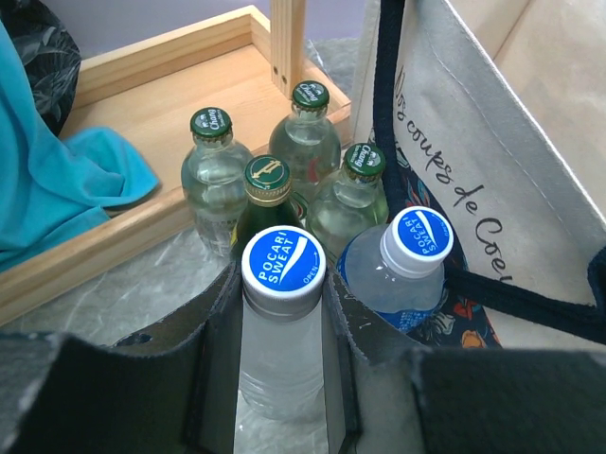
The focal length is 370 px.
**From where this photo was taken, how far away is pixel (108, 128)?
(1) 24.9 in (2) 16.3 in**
2

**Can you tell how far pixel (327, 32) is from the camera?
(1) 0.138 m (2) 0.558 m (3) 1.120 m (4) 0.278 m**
2

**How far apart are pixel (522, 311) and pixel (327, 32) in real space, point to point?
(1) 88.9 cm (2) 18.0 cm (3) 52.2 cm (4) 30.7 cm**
3

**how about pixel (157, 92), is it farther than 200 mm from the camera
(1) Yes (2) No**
1

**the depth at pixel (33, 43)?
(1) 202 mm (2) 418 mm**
2

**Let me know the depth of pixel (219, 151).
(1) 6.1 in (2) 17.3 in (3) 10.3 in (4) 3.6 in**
3

